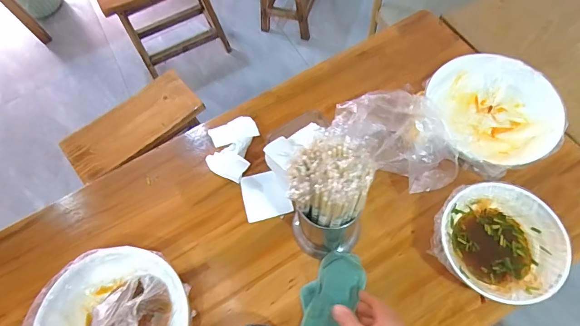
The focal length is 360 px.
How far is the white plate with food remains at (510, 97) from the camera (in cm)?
70.6
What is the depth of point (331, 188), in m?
0.490
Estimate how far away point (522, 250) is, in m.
0.553
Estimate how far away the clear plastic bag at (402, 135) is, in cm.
67.0
